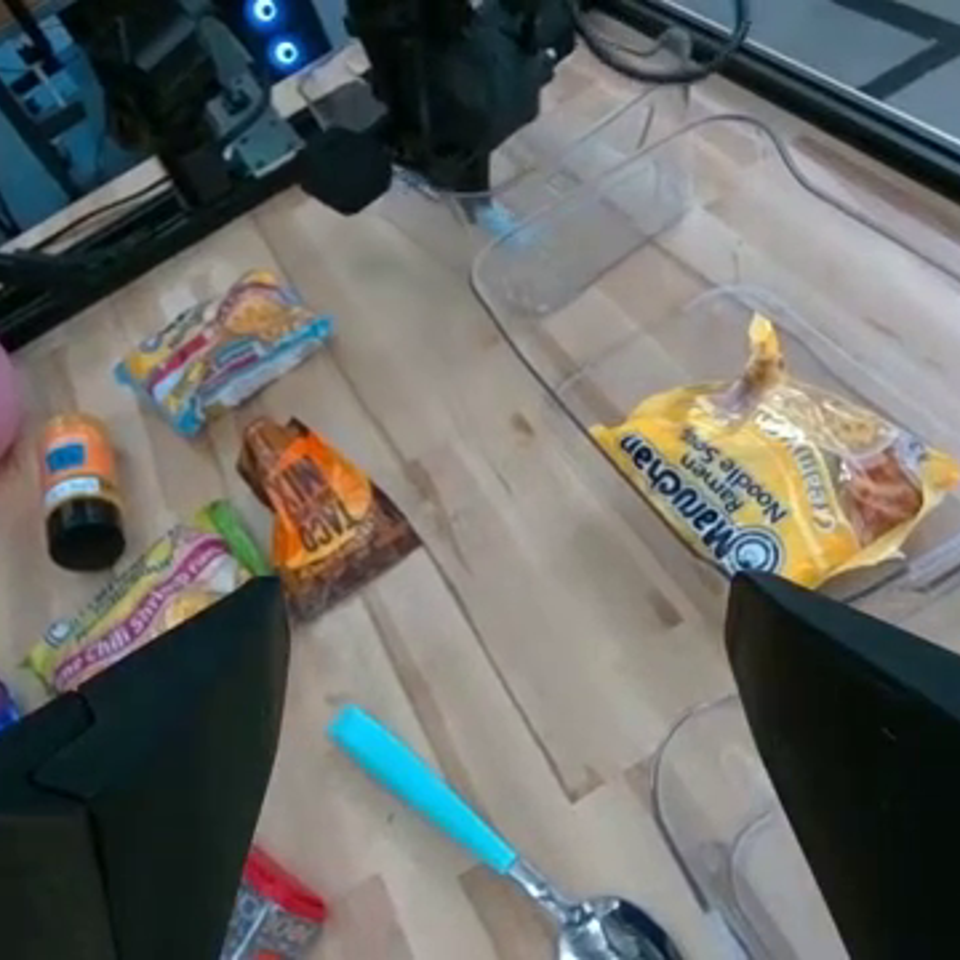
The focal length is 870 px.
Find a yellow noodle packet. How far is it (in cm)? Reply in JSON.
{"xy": [780, 476], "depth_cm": 37.2}
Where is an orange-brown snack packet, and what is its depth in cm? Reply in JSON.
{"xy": [340, 529], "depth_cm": 48.9}
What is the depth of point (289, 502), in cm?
50.0
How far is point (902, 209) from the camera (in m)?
0.50
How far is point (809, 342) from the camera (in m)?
0.47
